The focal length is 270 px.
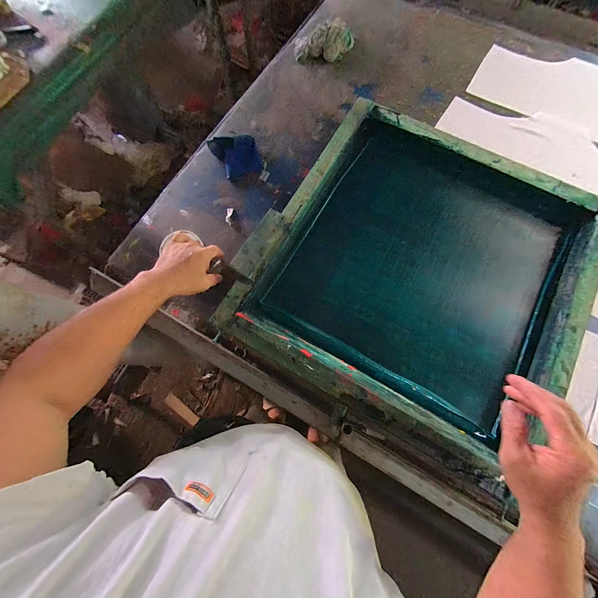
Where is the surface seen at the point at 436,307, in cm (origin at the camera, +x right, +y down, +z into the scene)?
(29.4, 1.9, 56.7)

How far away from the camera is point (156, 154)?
1799mm

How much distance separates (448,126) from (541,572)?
0.891m

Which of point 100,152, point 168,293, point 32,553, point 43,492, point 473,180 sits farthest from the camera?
point 100,152

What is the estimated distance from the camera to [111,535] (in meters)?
0.196

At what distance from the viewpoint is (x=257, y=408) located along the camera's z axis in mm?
1396

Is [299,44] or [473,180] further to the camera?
[299,44]

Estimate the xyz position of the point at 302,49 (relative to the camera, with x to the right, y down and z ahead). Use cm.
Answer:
(1.0, -74.2, 79.0)

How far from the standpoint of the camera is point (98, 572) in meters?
0.170

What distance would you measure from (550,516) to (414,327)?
319 mm

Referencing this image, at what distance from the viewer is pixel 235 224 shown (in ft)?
2.061

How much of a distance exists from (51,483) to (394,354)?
510mm

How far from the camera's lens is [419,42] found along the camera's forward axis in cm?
80.2

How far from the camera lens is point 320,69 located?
78.1 cm

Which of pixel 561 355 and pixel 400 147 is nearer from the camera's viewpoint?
pixel 561 355

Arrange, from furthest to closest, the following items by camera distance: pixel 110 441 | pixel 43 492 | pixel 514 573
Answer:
pixel 110 441 → pixel 514 573 → pixel 43 492

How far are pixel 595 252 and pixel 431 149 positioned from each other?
409mm

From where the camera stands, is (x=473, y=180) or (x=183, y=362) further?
(x=183, y=362)

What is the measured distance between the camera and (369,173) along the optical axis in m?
0.654

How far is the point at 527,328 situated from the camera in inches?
21.90

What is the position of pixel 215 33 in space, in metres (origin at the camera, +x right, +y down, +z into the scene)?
(-0.436, -1.381, 1.383)

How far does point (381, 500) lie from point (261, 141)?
112.0 cm

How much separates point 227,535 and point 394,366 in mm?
406
